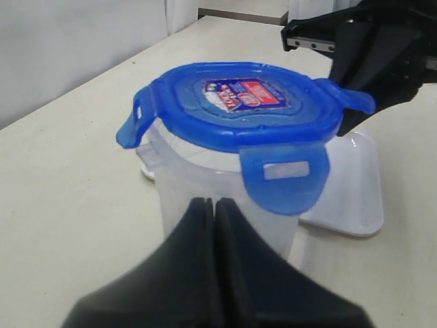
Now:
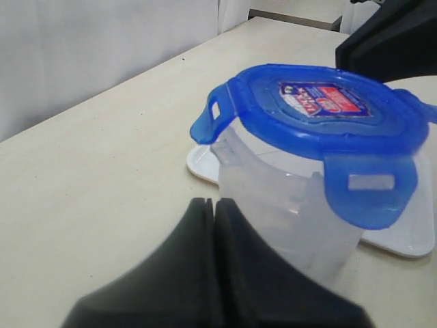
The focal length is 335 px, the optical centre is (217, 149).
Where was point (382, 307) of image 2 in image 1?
[338, 287]
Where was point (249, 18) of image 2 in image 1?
[199, 18]
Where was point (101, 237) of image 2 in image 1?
[53, 254]
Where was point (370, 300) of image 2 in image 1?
[327, 282]
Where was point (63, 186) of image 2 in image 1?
[9, 205]
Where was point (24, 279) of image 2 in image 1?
out of view
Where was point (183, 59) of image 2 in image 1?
[133, 62]
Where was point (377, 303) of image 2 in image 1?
[333, 284]
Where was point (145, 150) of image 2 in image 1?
[97, 159]
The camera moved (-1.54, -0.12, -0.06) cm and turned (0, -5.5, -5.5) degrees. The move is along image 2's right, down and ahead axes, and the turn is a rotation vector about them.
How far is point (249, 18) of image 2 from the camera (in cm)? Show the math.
Match in image 1: (199, 18)
Lens distortion: small
With the camera's turn undone = (199, 18) rotated by (0, 5.5, 5.5) degrees = (244, 18)
Parallax in x = 244 - 249 = -5 px, too small to triangulate
Depth ≈ 96.2 cm
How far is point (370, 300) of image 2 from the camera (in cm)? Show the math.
Match in image 1: (327, 282)
Lens distortion: small
With the camera's turn undone = (327, 282) rotated by (0, 5.5, 5.5) degrees = (350, 299)
Parallax in x = 350 - 370 = -20 px
Pixels from centre = 350 - 217 = 133 px
Depth = (focal length · move right - pixels from centre · move ahead) / parallax = (335 · (-1.54) - 133 · (-0.06)) / (-20) = (-515.9 - (-7.98)) / (-20) = -507.92 / (-20) = 25.4 cm
